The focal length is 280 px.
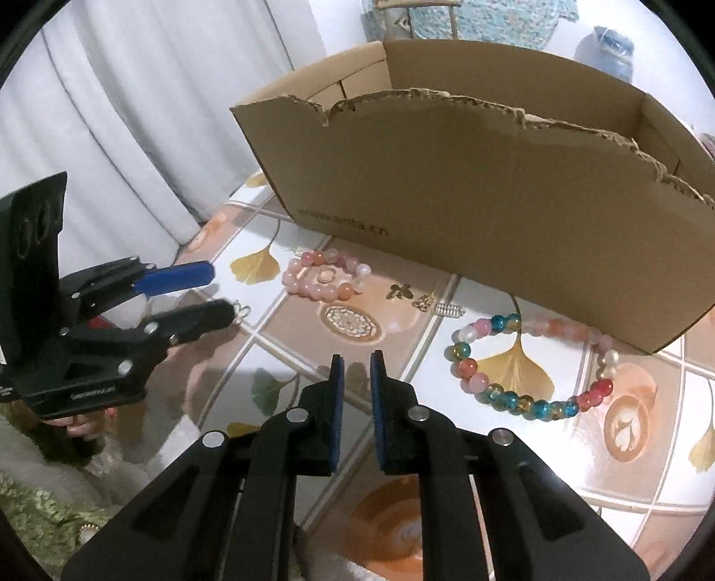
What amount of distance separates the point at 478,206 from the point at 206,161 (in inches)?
50.48

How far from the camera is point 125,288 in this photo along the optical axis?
0.455ft

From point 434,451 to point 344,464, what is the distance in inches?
3.13

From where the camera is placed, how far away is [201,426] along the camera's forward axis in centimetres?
14.9

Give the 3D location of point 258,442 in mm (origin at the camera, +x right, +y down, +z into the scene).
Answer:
(-27, 42, 67)

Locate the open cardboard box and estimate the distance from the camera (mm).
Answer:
(492,188), 99 mm

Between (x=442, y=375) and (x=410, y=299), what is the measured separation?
52mm

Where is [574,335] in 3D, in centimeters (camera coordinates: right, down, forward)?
(13.1, 2.5, 12.3)

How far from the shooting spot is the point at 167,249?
41.54 inches

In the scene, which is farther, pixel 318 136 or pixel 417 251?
pixel 417 251

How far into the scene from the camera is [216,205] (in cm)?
115.0

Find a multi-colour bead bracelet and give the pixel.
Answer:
(514,371)

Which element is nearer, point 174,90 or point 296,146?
point 296,146

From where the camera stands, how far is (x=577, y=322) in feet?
0.412

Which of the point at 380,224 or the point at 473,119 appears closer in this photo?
the point at 473,119

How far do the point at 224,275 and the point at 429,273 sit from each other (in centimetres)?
16.8

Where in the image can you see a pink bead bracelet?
(322, 277)

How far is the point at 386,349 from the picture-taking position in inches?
6.01

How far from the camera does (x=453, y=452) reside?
6.1 cm

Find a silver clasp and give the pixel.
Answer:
(449,309)

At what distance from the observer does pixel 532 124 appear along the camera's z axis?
0.212ft
